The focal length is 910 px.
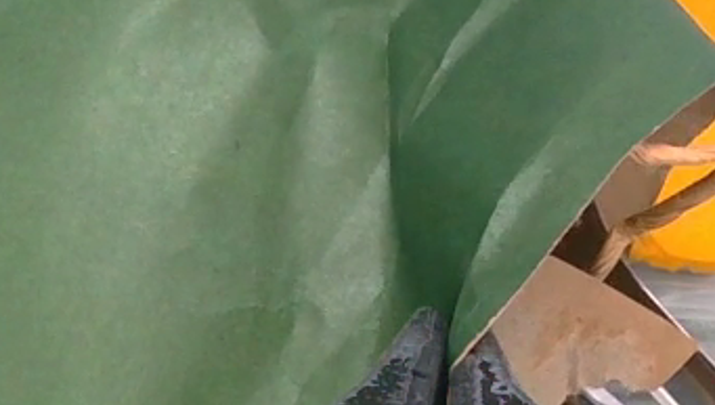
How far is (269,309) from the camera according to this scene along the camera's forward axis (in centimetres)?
22.5

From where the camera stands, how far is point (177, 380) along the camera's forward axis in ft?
0.75

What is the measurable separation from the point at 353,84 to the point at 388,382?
0.373 ft

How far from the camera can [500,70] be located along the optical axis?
0.16 m

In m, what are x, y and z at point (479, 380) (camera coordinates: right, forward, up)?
(0.015, 0.110, -0.022)

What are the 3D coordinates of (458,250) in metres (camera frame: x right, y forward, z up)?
(0.017, 0.151, -0.008)

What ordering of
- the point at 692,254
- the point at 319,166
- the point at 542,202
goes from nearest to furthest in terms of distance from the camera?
1. the point at 542,202
2. the point at 319,166
3. the point at 692,254

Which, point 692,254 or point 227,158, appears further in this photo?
point 692,254

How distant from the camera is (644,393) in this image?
0.19 meters

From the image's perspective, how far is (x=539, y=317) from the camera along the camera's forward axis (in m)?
0.17

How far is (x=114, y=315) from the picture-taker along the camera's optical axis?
0.23 meters

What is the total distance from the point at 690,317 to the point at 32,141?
238 mm

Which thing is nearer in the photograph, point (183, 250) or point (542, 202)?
point (542, 202)

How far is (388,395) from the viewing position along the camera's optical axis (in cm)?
10.7

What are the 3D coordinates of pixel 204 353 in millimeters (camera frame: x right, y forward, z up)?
(-36, 228, -37)

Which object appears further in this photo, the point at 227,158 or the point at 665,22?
the point at 227,158

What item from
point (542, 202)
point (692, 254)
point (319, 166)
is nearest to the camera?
point (542, 202)

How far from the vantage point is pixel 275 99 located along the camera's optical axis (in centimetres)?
22.4

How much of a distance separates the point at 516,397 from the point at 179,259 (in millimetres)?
143

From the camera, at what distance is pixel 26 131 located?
0.796 feet

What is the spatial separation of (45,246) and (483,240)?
13.7cm

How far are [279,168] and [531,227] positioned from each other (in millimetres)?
102

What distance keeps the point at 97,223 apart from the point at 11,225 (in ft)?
0.07
